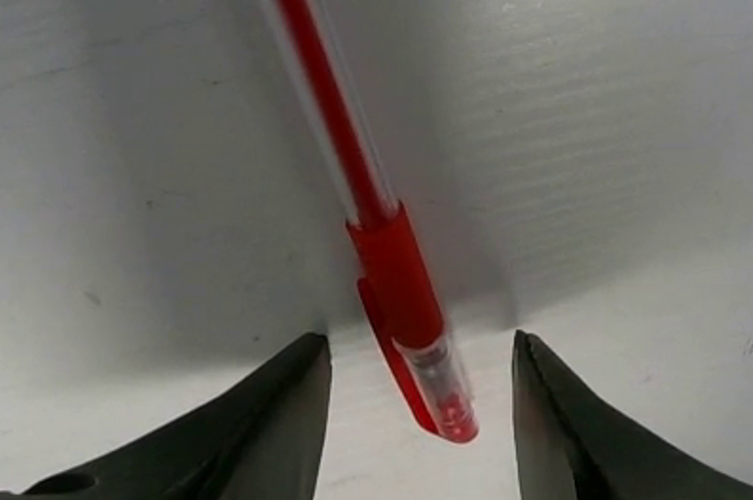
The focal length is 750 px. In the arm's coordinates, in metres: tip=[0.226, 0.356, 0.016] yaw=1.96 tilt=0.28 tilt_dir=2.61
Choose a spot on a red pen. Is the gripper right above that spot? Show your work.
Red pen: at (340, 131)
Where the gripper would land: (418, 347)
Error right in the picture ≈ -0.011 m
Error up in the picture ≈ 0.050 m
Picture right, in the arm's axes = (cos(yaw), sin(yaw)) = (cos(1.96), sin(1.96)) = (-0.379, 0.925)
Picture up, in the arm's axes = (-sin(yaw), cos(yaw)) = (-0.925, -0.379)
Move = error right × picture right + error up × picture up = -0.011 × (-0.379, 0.925) + 0.050 × (-0.925, -0.379) = (-0.042, -0.029) m
New position = tip + move = (0.226, 0.356) + (-0.042, -0.029) = (0.184, 0.327) m
Length of the move = √((-0.042)² + (-0.029)²) = 0.051 m
Lined up (within 0.02 m)? 0.051 ≥ 0.02, so no
